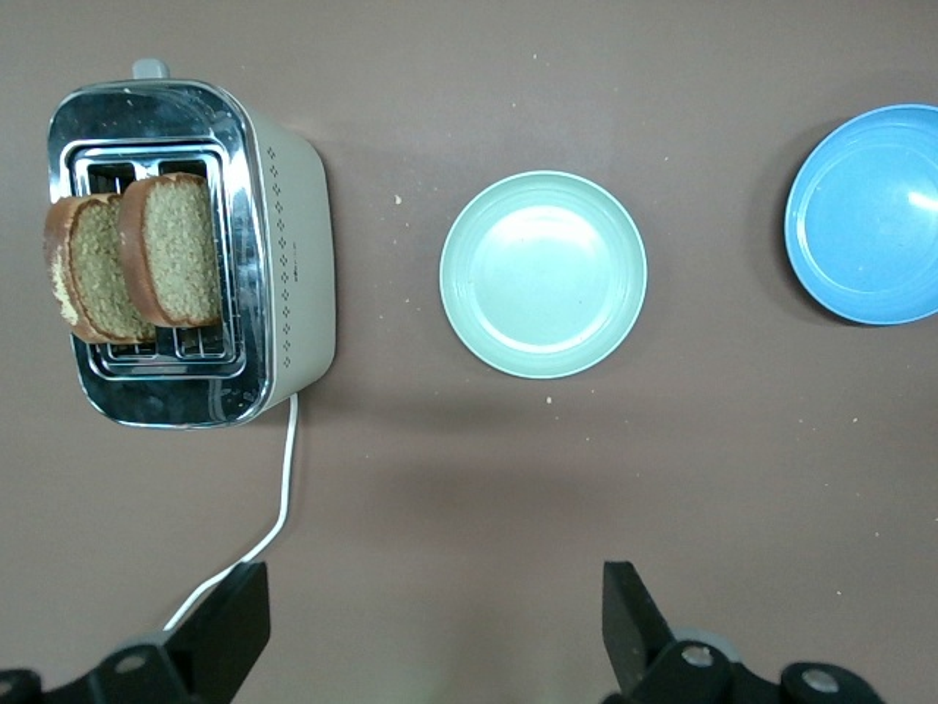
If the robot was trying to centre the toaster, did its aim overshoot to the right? yes
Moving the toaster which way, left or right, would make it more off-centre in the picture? left
